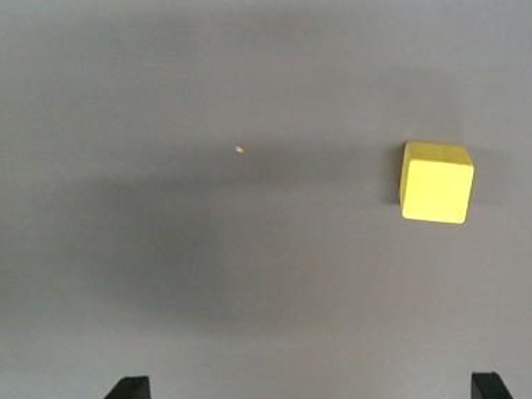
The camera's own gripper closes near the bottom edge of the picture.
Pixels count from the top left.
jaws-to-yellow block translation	right: 0.081 m, then up: 0.038 m, then forward: 0.260 m
